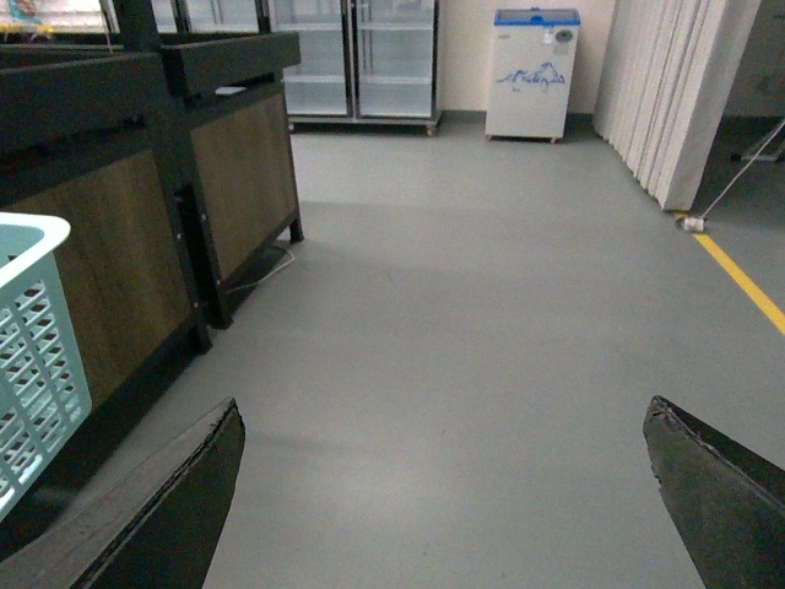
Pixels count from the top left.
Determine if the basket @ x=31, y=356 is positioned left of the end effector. Yes
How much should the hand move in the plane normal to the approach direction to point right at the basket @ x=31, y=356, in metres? 0.311 metres left; 0.173 metres down
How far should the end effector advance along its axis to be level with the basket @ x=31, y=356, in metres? 0.249 metres
